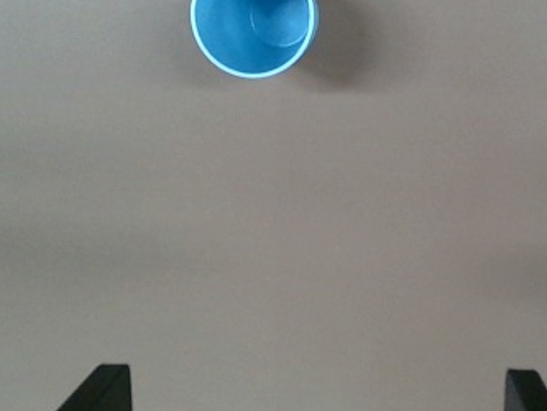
Euclidean distance to the light-blue cup from fingertips: 0.382 meters.
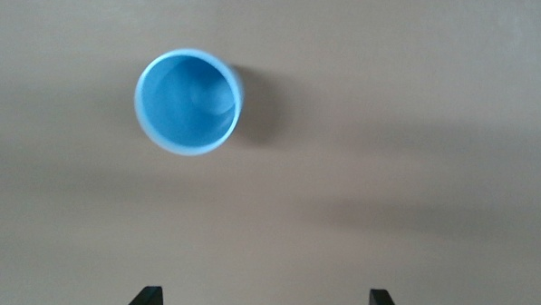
Euclidean distance to the light-blue cup from fingertips: 0.254 meters.
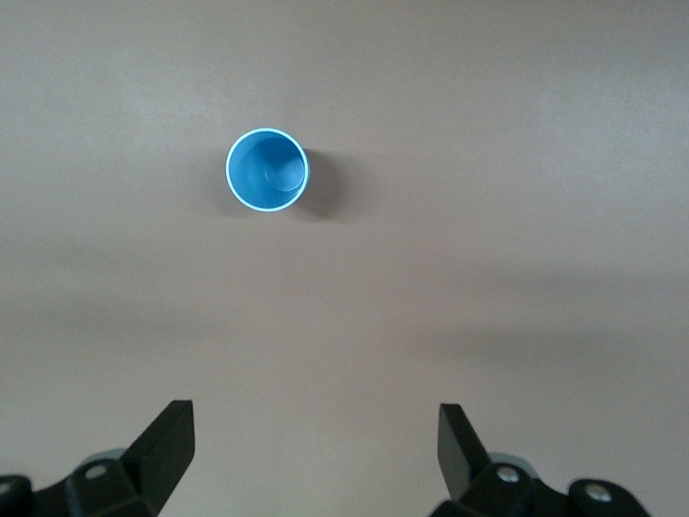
Euclidean distance to the light-blue cup from fingertips: 0.380 meters.
